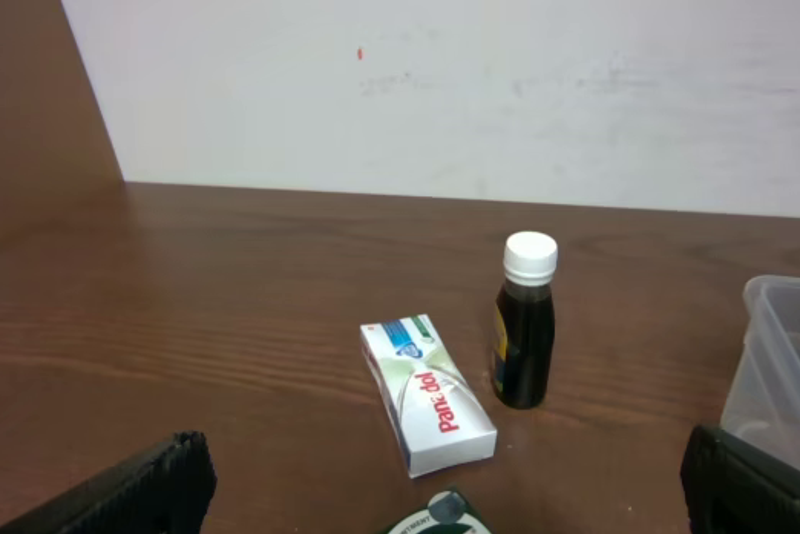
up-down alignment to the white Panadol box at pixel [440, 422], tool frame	down 0.121m
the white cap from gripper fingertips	0.195m
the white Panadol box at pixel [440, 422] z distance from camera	0.276m
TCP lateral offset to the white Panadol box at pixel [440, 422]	right 0.003m
